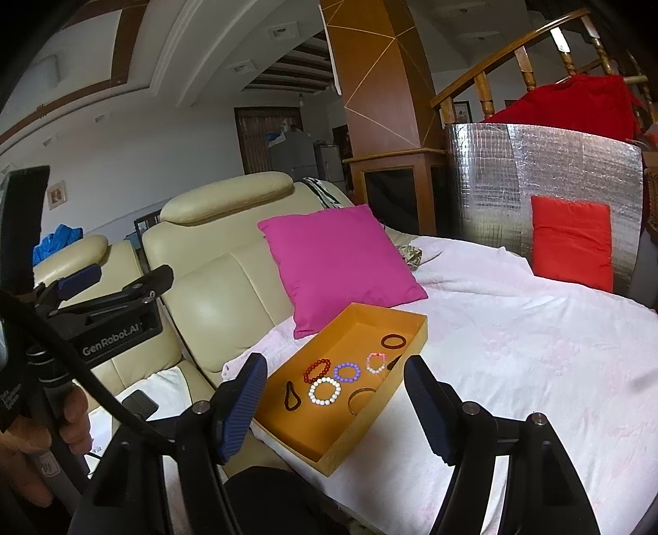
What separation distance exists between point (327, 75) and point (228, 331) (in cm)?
491.9

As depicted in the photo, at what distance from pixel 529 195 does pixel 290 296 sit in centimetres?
110.2

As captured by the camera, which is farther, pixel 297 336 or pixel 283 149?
pixel 283 149

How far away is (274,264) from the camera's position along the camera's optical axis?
0.746 metres

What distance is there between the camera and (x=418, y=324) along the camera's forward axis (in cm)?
53.3

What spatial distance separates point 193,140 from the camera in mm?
3222

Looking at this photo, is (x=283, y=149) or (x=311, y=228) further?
(x=283, y=149)

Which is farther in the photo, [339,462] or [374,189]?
[374,189]

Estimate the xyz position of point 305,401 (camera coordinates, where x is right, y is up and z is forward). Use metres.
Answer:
(-0.053, -0.212, 0.452)

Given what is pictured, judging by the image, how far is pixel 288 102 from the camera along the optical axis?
169.57 inches

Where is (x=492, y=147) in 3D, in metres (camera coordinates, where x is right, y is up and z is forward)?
(0.723, 0.646, 0.841)

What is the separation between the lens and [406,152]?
37.07 inches

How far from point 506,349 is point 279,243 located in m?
0.647

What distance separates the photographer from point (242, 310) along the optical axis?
2.182 feet

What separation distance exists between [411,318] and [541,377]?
0.322 meters

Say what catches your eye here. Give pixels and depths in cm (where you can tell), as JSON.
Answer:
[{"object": "white bead bracelet", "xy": [325, 391]}, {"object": "magenta pillow", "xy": [337, 264], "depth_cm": 67.7}, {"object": "red pillow", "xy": [569, 243]}, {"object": "silver foil panel", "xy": [534, 177], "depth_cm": 76.4}, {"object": "orange tray", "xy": [329, 453], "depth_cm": 29.4}, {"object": "black hair tie", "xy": [291, 395]}]

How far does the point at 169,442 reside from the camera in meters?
0.066

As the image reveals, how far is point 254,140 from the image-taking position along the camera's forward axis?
4.086 metres
